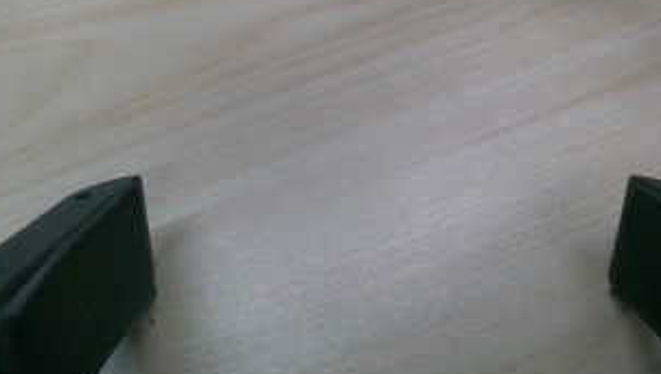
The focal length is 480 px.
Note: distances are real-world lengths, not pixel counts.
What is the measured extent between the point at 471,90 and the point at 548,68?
0.023 m

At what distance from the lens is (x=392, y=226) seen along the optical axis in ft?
0.349

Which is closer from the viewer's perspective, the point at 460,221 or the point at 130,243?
the point at 130,243

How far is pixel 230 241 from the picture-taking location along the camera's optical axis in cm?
10.5

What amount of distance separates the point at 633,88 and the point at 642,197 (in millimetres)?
57

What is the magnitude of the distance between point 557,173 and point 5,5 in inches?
6.14

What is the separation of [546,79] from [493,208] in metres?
0.041

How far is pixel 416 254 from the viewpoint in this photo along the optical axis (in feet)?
0.340

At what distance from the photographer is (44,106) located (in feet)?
0.391

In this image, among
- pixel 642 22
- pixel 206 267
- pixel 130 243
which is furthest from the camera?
pixel 642 22

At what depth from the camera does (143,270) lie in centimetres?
8.6

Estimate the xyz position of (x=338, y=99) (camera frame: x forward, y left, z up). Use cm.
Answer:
(12.0, -0.2, 2.2)

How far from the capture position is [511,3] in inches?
5.25

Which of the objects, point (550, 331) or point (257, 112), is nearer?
point (550, 331)

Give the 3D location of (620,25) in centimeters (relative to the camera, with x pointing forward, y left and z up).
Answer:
(13.0, -8.2, 4.6)

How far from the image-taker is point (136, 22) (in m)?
0.130

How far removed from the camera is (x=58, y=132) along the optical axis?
0.116 meters

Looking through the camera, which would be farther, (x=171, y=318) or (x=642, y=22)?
(x=642, y=22)

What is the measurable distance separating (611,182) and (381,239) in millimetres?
56

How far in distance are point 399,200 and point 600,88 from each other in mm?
63

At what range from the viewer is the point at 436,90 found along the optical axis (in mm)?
121

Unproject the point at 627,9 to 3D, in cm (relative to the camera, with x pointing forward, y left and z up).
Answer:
(13.3, -8.5, 5.1)

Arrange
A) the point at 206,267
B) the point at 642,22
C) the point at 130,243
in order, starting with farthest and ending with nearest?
the point at 642,22, the point at 206,267, the point at 130,243
